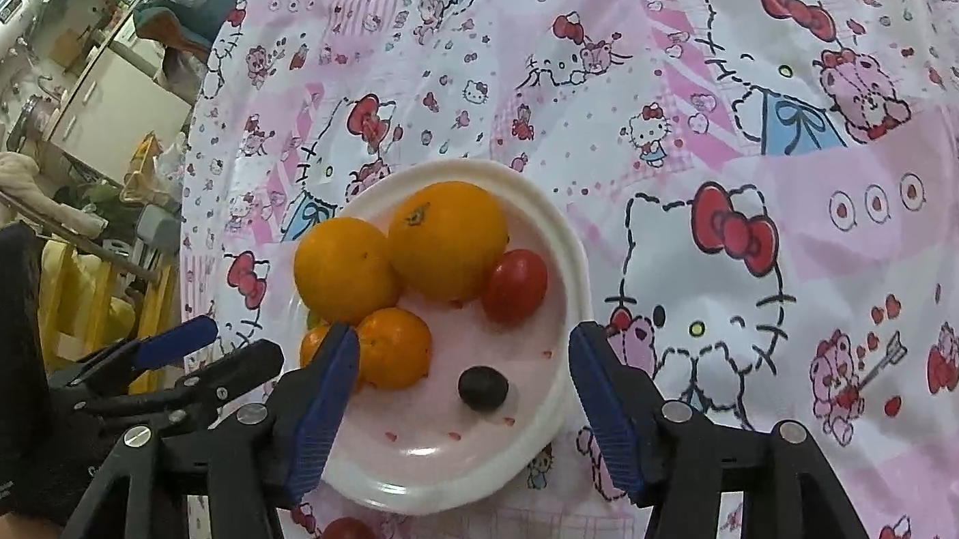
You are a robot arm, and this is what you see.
If the robot picked up the pink Hello Kitty cloth located at (x=747, y=36), would it need to carry it left or right to reach the orange located at (x=448, y=236)? Answer: left
Which way, left or right, should the dark round fruit located at (x=482, y=387) be dragged across the image to reach the pink Hello Kitty cloth located at (x=747, y=36)? Answer: right
is the tomato located at (x=516, y=286) narrow enough for a gripper opening of 0.04 m? Answer: Yep.
In the camera image, is the pink Hello Kitty cloth located at (x=747, y=36) up or down from the orange located at (x=448, y=236)? Answer: up
So if the pink Hello Kitty cloth located at (x=747, y=36) were to go to where the tomato located at (x=516, y=286) is, what's that move in the camera's left/right, up/down and forward/back? I need it in metres. Answer: left: 0.141, down: 0.138, forward: 0.004
